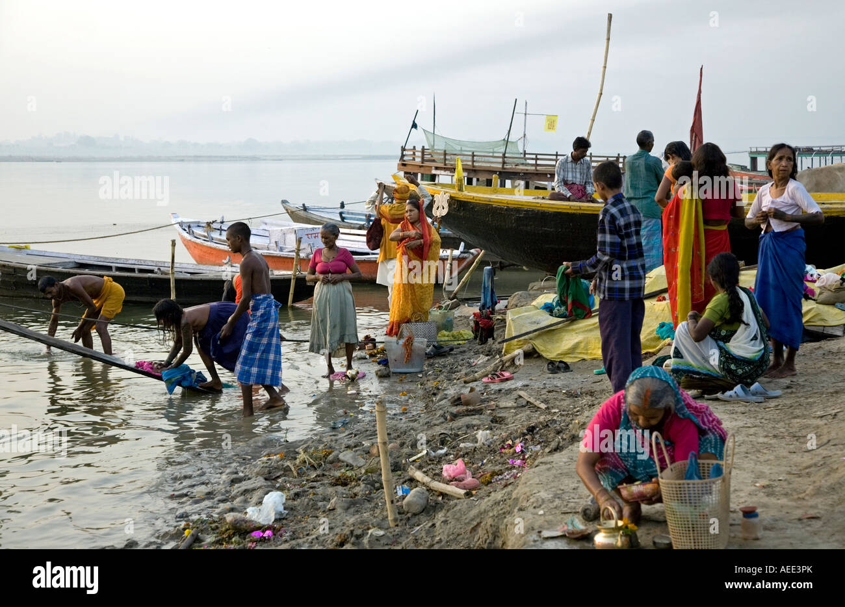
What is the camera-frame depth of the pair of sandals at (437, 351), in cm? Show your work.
Edge pixels: (425, 352), (453, 347)
Physical span parallel to the image plane ≈ 33.1 cm
Span in the image = √((453 − 425)² + (352 − 347)²) = 28 px
Focal length ≈ 760 px
Depth = focal length × physical span ÷ span in the image = 760 × 33.1 ÷ 28 = 898.4 cm
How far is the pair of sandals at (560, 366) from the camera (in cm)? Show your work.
Edge pixels: (546, 368), (571, 368)
Physical span parallel to the image plane ≈ 22.4 cm
Span in the image = 571 − 546 = 25 px
Depth = focal length × physical span ÷ span in the image = 760 × 22.4 ÷ 25 = 681.0 cm
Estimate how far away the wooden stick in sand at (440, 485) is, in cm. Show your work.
Edge pixels: (407, 470), (466, 497)
Physical span parallel to the image plane ≈ 38.9 cm
Span in the image = √((466 − 407)² + (497 − 470)²) = 65 px
Depth = focal length × physical span ÷ span in the image = 760 × 38.9 ÷ 65 = 454.8 cm
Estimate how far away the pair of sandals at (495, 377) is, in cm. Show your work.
Edge pixels: (481, 380), (512, 374)
Physical span parallel to the image plane ≈ 28.8 cm
Span in the image = √((512 − 481)² + (380 − 374)²) = 32 px
Depth = focal length × physical span ÷ span in the image = 760 × 28.8 ÷ 32 = 684.0 cm
